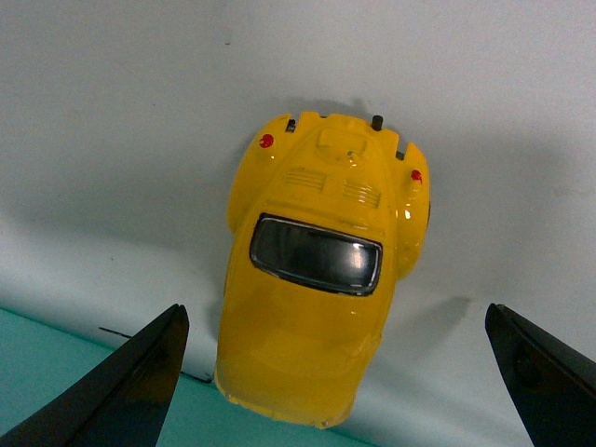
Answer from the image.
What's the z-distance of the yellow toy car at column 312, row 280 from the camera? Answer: Around 2.9 inches
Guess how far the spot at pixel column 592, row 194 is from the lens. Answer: Around 3.5 inches
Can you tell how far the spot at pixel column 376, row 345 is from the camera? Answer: Around 3.3 inches
